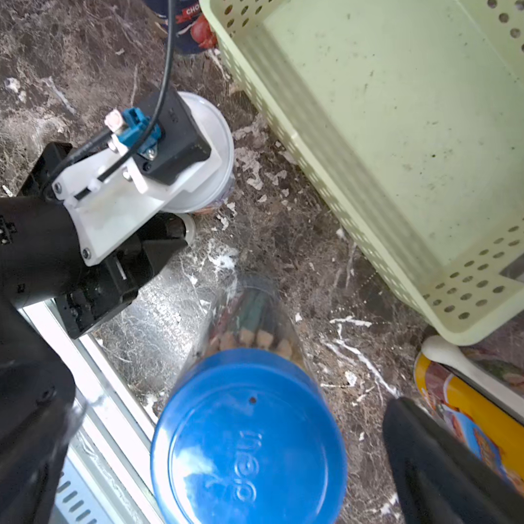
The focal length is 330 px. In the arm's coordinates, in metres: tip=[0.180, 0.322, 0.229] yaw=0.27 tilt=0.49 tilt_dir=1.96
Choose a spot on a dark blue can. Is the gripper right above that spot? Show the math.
Dark blue can: pixel (192, 32)
Where the gripper would land: (227, 393)
Offset right in the image ≈ -0.039 m
Offset up in the image ≈ 0.211 m
Image right, in the arm's axes = (cos(yaw), sin(yaw)) = (cos(0.27), sin(0.27)) = (0.964, 0.267)
Image up, in the arm's axes = (-sin(yaw), cos(yaw)) = (-0.267, 0.964)
Move = offset right × image right + offset up × image up = -0.039 × (0.964, 0.267) + 0.211 × (-0.267, 0.964) = (-0.094, 0.193) m
Goal = tip + move = (0.180, 0.322) + (-0.094, 0.193) = (0.086, 0.515) m
Distance to move = √((-0.094)² + 0.193²) = 0.215 m
Lined up (within 0.02 m)? 0.215 ≥ 0.02, so no
